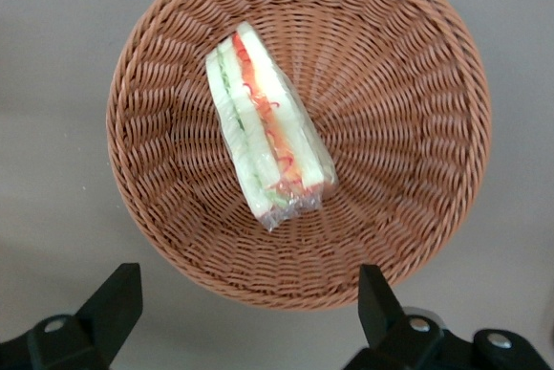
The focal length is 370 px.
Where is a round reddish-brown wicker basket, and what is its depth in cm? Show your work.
Position in the image: (421, 60)
Endpoints: (107, 123), (490, 123)
Apparent span = 490 - 107 = 383 px
True span ~ 28.6 cm
Depth = focal length * true span / apparent span = 370 * 28.6 / 383 = 27.6 cm
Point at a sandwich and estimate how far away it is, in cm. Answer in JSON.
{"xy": [267, 121], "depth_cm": 23.3}
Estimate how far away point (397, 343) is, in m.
0.096
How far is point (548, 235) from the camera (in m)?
0.356
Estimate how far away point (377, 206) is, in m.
0.336
